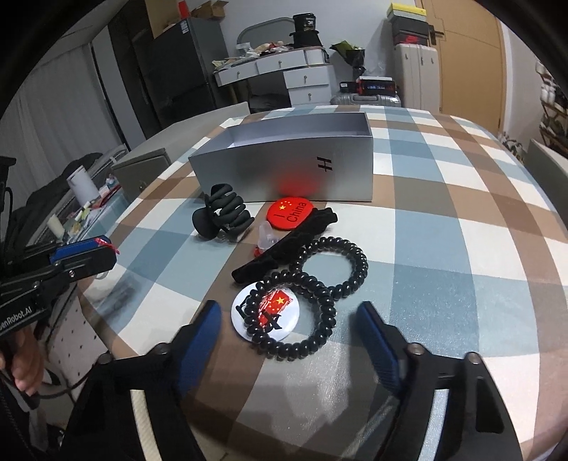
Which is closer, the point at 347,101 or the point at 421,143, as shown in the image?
the point at 421,143

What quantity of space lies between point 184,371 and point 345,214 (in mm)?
166

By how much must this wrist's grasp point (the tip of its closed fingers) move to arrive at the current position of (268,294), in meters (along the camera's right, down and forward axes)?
(-0.014, -0.006, 0.005)

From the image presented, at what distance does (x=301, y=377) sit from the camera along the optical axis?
10.2cm

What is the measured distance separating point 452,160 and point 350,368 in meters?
0.296

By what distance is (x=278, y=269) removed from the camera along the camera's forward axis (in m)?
0.154

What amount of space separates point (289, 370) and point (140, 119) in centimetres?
307.1

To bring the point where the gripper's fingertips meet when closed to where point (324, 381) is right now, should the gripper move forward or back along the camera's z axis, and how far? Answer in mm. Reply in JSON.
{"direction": "back", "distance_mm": 31}

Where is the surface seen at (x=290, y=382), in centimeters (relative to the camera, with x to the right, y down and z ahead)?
(0.0, 7.4, 10.1)

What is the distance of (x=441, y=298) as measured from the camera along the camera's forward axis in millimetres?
113

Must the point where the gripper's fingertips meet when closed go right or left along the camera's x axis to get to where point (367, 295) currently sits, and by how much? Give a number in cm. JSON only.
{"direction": "right", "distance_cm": 4.7}

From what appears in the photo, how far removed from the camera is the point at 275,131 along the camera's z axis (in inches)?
9.89

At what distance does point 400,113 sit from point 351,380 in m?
0.542

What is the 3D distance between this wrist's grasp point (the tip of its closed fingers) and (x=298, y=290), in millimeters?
13

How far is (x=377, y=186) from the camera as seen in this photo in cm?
20.6

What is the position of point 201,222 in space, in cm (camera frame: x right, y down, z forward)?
(-7.9, -2.1, 18.3)

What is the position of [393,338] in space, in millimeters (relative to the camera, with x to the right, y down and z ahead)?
(43, 39, 78)

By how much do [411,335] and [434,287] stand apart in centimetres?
3.9

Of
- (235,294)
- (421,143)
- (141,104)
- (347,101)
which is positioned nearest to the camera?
(235,294)

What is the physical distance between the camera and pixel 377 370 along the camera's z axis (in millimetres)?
80

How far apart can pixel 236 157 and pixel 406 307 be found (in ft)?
0.608

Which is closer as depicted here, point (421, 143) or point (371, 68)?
point (421, 143)

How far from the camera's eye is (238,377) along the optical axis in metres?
0.107

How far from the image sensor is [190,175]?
1.086 ft

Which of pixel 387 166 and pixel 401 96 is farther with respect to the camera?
pixel 401 96

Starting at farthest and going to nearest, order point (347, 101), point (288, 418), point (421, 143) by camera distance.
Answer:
point (347, 101) > point (421, 143) > point (288, 418)

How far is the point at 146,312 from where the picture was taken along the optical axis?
15.0 centimetres
